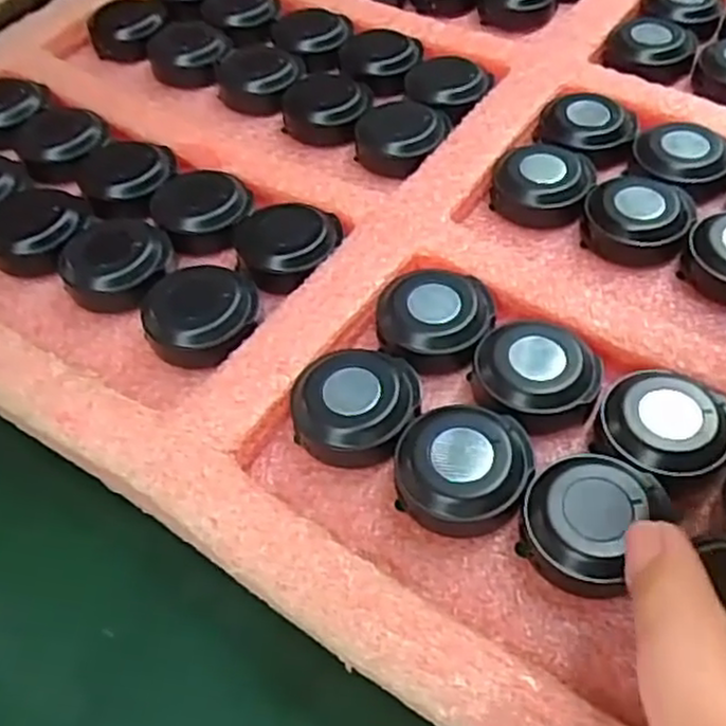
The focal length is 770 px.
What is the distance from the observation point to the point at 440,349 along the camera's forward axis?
0.636 ft

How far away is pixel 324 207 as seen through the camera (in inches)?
9.00

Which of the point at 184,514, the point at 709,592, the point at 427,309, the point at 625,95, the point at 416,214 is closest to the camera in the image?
the point at 709,592

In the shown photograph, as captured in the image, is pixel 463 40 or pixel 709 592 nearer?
pixel 709 592

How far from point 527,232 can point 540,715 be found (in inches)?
5.55

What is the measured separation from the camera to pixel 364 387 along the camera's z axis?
0.184 m

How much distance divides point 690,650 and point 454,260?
0.123m

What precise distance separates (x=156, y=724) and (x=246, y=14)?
24.9 cm

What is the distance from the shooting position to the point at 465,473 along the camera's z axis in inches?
6.58

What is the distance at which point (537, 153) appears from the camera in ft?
0.771

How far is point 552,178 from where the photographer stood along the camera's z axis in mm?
229

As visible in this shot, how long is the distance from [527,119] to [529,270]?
2.79 inches

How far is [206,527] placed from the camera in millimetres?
163

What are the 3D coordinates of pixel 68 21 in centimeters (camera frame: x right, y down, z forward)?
(-11.4, -13.2, 29.9)

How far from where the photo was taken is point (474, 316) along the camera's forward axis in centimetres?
19.7

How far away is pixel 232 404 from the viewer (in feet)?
0.602

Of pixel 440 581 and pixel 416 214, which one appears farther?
pixel 416 214

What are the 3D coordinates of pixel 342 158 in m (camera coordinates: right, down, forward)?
(-0.007, -0.069, 0.258)

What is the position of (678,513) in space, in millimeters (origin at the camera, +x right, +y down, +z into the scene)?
(72, 34, 173)

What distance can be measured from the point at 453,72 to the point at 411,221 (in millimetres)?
77

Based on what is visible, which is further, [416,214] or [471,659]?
[416,214]

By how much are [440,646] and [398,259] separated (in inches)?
4.20

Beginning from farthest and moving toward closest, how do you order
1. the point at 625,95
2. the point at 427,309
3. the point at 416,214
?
1. the point at 625,95
2. the point at 416,214
3. the point at 427,309
